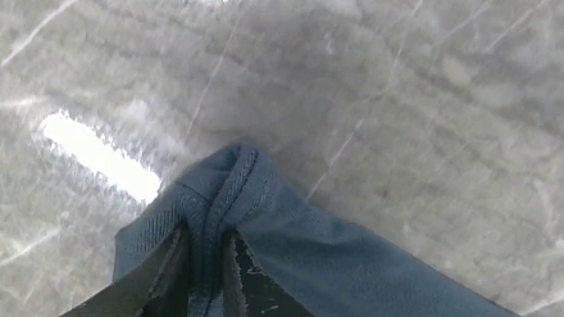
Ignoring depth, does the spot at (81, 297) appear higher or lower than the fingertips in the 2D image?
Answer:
Lower.
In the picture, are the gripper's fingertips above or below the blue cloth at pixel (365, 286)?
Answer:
Above.
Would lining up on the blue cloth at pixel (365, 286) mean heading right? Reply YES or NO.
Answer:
YES.
